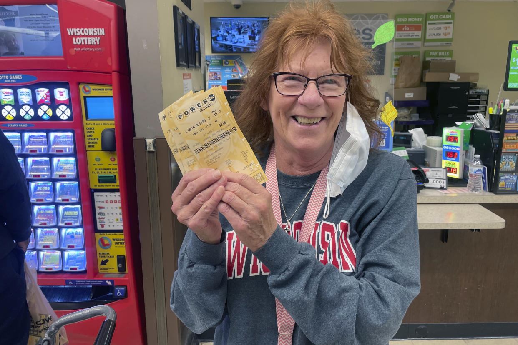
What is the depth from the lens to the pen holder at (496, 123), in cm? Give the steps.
Edges: (495, 113), (495, 130)
Actual size across the line of sight ≈ 12.4 cm
Size in pixels = 130 - 113 = 17 px
Focal length ≈ 350 px
Distance = focal length × actual size / size in pixels = 350 × 12.4 / 17 = 255.3 cm
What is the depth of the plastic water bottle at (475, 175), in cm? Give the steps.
Edges: (475, 154), (475, 192)
Actual size across the line of sight ≈ 27.9 cm
Size in pixels = 192 - 154 = 38 px
Distance = focal length × actual size / size in pixels = 350 × 27.9 / 38 = 257.0 cm
